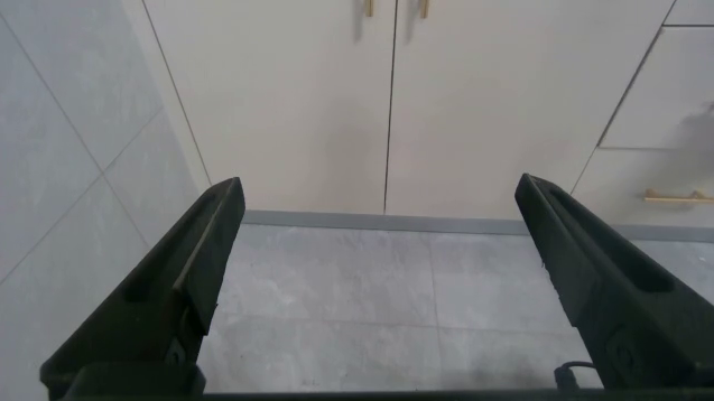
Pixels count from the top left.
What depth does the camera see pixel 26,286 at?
~45.4 cm
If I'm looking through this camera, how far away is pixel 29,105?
~45.3 cm
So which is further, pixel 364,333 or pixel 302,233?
pixel 302,233
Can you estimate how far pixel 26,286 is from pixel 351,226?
~71.0 cm
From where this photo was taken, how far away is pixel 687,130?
~72.0 cm
